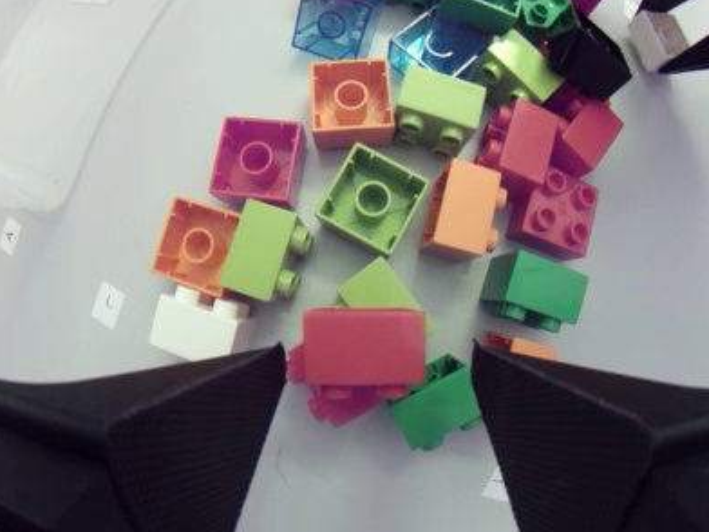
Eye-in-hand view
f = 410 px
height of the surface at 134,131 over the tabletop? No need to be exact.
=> 0 centimeters
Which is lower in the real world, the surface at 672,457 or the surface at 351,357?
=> the surface at 351,357
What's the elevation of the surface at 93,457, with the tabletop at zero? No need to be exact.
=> 12 centimeters
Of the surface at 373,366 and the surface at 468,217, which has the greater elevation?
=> the surface at 373,366
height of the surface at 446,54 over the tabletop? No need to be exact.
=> 2 centimeters
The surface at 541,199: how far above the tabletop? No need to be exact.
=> 2 centimeters
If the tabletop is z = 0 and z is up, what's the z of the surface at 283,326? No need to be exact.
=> 0 centimeters
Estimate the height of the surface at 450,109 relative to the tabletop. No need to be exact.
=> 3 centimeters
